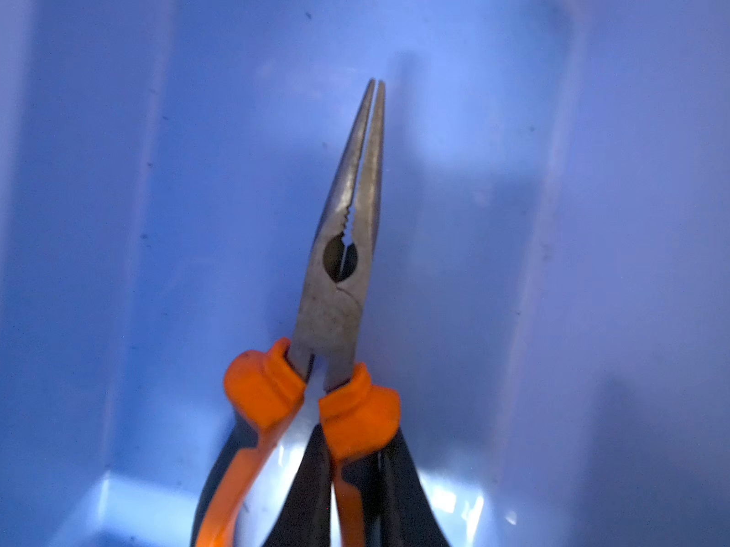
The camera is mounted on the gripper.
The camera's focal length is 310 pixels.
What is the distance between the camera and point (641, 175)? A rough figure will do. Roughly 4 inches.
How far do you reckon point (575, 298) is from the pliers at (344, 237)? A rough figure will do. Roughly 3 inches.
How far away from the viewer does point (409, 325) sit? A rough figure will do. Roughly 4 inches.
Depth reading at the pliers at (344, 237)? A rough figure will do. Roughly 3 inches.
distance from camera to point (308, 359)? A rough figure will do. Roughly 3 inches.
Say whether point (575, 298) is located less than 9 inches from the camera that shot this. Yes.
Guess how far point (688, 297) is from the lens. A rough figure will do. Roughly 4 inches.
